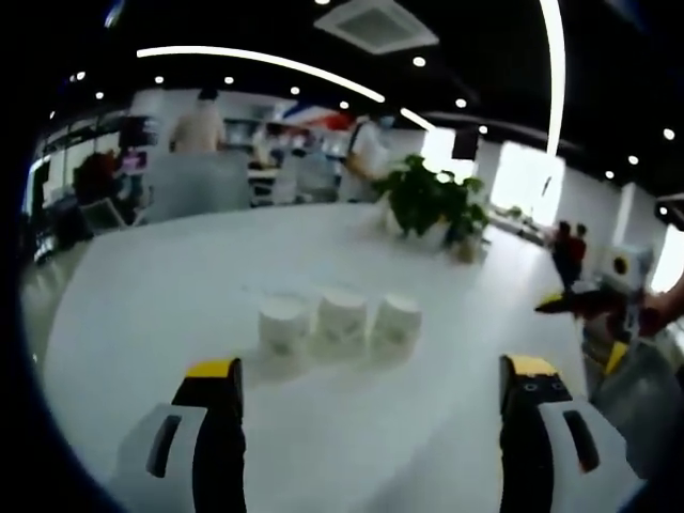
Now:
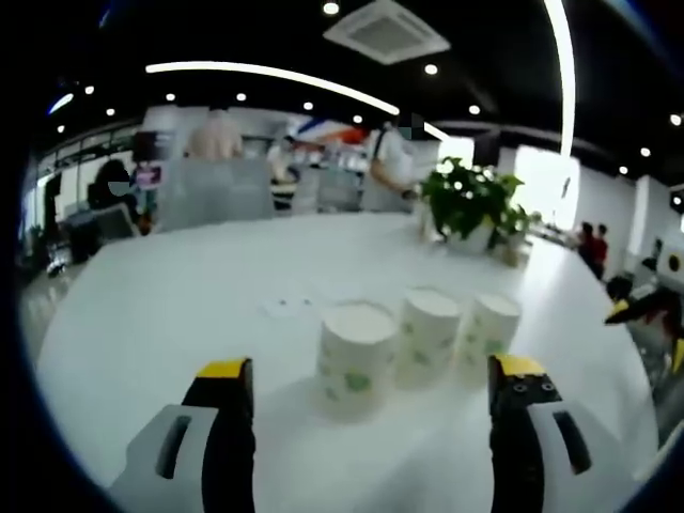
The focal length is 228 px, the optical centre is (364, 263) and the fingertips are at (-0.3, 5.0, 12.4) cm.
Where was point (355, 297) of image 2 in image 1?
[319, 289]
